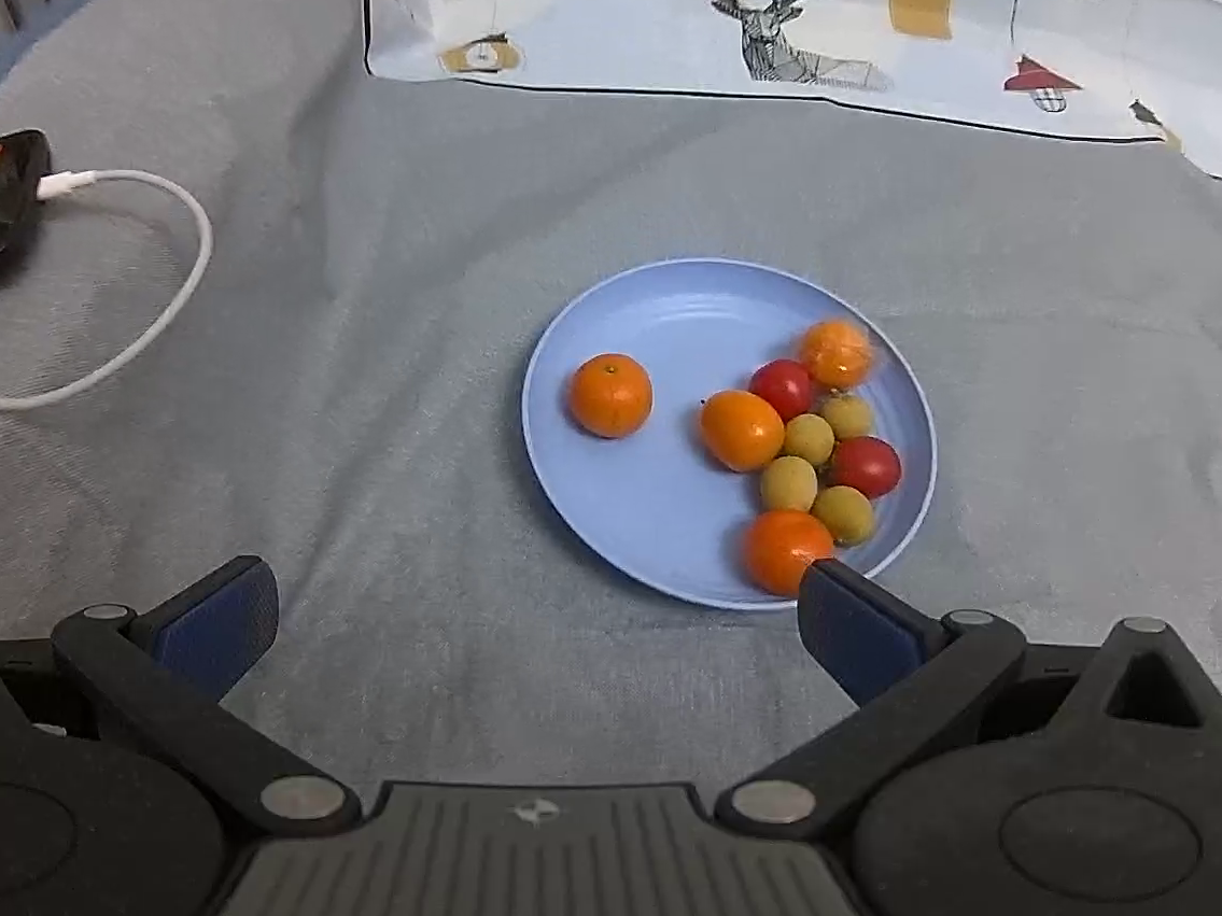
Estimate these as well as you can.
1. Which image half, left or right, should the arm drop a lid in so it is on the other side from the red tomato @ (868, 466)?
left
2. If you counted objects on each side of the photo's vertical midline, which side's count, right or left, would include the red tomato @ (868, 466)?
right
